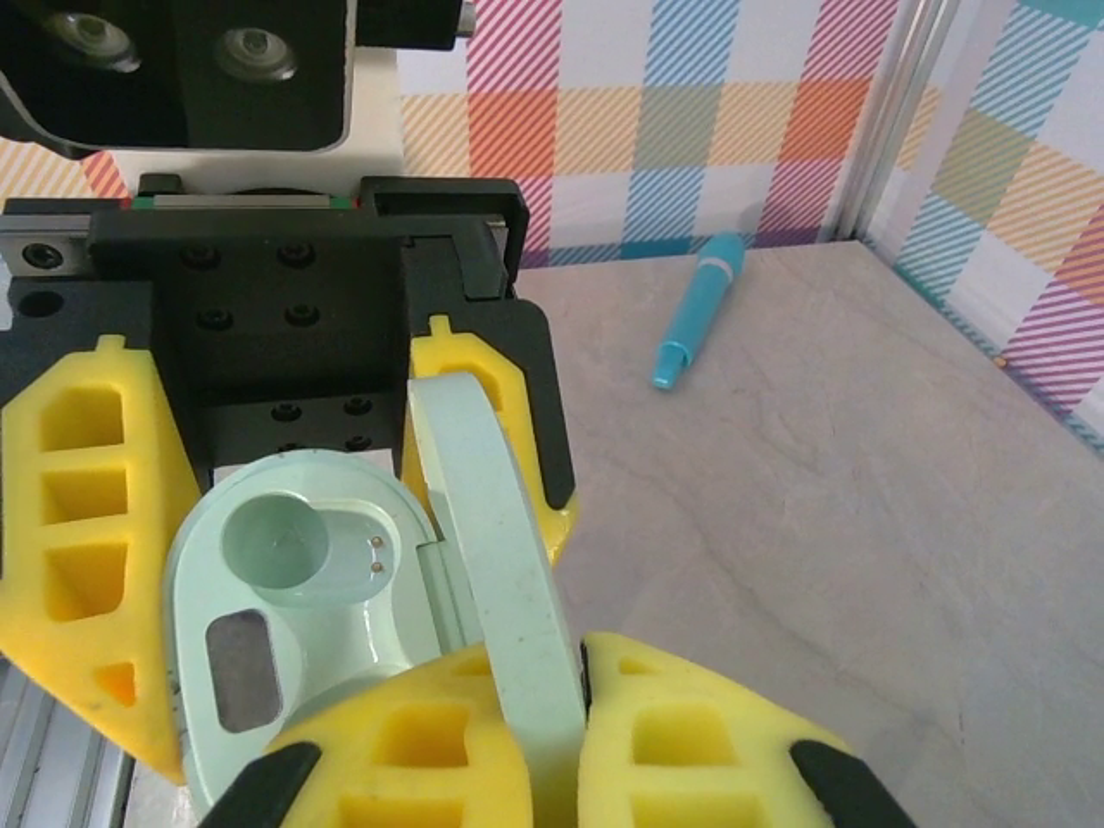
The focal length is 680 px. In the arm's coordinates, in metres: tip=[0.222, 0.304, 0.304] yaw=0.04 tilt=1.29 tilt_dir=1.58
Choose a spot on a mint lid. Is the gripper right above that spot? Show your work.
Mint lid: pixel (502, 571)
Where the gripper would land: (554, 672)
Gap right in the image: about -0.008 m
Gap up in the image: about -0.005 m (measured in the arm's xy plane; from this camera angle, the point appears above the landing spot)
Image right, in the arm's axes = (cos(yaw), sin(yaw)) = (cos(0.04), sin(0.04)) = (0.999, 0.040)
Image up, in the arm's axes = (-sin(yaw), cos(yaw)) = (-0.040, 0.999)
Move = gap right * image right + gap up * image up = -0.008 * (0.999, 0.040) + (-0.005) * (-0.040, 0.999) = (-0.008, -0.005) m
Goal = tip + move = (0.222, 0.304) + (-0.008, -0.005) = (0.214, 0.299) m
Length of the move = sqrt((-0.008)^2 + (-0.005)^2) = 0.009 m
Lined up (within 0.02 m)? 0.009 < 0.02, so yes
